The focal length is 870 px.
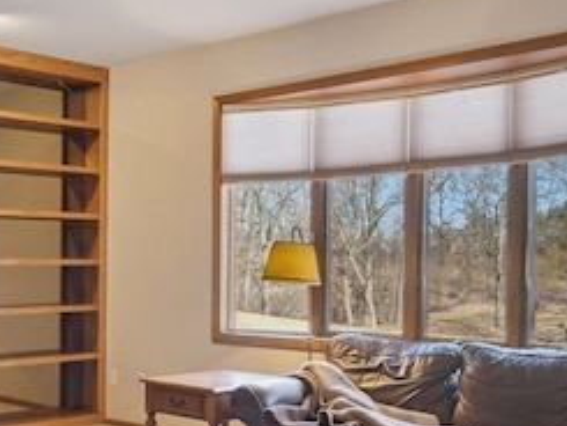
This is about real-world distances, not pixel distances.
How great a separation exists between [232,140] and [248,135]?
141 mm

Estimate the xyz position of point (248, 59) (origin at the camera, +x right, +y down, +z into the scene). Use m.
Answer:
(-0.26, -1.04, 6.08)

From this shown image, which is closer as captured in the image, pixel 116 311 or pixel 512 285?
pixel 512 285

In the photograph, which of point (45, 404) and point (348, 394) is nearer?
point (348, 394)

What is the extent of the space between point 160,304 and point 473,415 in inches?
112

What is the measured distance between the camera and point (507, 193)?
4991mm

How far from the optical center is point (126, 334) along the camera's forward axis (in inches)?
263

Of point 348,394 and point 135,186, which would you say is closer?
point 348,394

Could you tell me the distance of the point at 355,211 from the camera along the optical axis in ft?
18.4

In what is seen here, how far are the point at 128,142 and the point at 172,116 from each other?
502 mm

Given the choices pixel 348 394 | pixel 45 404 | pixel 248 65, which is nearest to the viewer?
pixel 348 394

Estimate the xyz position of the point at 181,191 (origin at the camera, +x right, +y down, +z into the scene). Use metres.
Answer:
(-0.76, -0.16, 6.38)

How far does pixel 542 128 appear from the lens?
4835 millimetres

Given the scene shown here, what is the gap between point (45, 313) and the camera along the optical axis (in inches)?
261

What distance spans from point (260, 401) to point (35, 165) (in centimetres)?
298

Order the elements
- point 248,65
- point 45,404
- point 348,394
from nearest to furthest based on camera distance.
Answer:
point 348,394 → point 248,65 → point 45,404

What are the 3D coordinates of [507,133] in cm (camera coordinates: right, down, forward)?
(118, -42, 495)

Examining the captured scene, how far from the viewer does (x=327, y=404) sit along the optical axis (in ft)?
14.5

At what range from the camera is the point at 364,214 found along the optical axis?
5565mm

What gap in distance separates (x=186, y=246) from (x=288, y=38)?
162 cm

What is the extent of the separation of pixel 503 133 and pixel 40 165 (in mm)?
3331

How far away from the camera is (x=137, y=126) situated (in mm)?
6726

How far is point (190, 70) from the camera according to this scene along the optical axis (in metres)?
6.40
